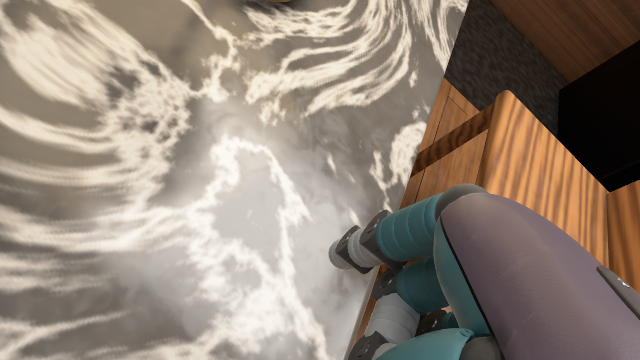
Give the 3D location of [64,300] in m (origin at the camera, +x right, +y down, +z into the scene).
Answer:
(-0.176, 0.083, 0.353)

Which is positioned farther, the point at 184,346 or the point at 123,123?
the point at 123,123

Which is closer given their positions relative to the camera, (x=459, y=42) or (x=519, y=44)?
(x=459, y=42)

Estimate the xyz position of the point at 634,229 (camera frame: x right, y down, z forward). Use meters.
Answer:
(0.859, 0.135, 1.405)

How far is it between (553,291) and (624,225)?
5.189ft

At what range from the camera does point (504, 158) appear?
1.32m

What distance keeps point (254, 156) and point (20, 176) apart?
0.677 ft

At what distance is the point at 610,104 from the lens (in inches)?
103.24

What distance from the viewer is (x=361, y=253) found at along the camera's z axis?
0.627ft

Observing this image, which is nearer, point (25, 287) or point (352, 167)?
point (25, 287)

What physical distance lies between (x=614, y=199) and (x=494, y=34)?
5.484ft

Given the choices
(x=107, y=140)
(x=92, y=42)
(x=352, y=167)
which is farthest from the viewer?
(x=352, y=167)

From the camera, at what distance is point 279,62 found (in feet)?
1.96

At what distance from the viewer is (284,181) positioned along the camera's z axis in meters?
0.52

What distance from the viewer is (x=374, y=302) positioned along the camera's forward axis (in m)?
1.52

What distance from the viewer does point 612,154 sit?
2353 mm

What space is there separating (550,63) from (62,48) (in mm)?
3367

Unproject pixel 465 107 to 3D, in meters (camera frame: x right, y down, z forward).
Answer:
(0.672, -0.335, 2.376)

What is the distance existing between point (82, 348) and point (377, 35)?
22.56 inches

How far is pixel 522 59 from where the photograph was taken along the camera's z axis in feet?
9.96

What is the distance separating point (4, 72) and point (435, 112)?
1957 millimetres

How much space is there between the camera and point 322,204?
1.757ft

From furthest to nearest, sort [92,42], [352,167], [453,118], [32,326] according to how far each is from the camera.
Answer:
1. [453,118]
2. [352,167]
3. [92,42]
4. [32,326]
